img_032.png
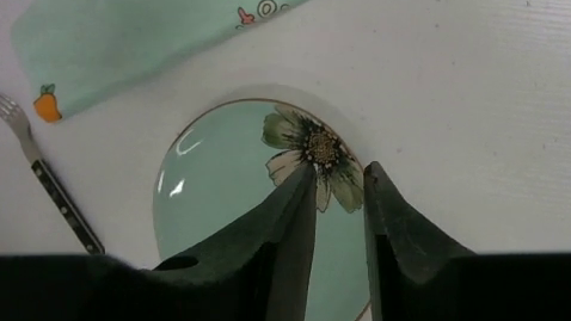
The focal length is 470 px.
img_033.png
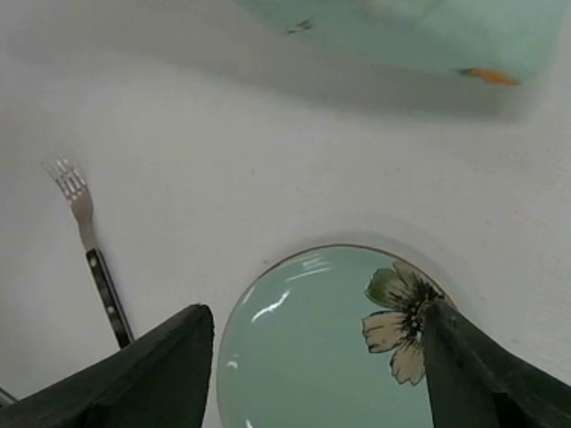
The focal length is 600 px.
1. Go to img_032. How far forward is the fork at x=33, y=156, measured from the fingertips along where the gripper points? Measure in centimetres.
About 18.5 cm
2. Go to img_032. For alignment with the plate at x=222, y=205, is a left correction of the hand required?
Yes
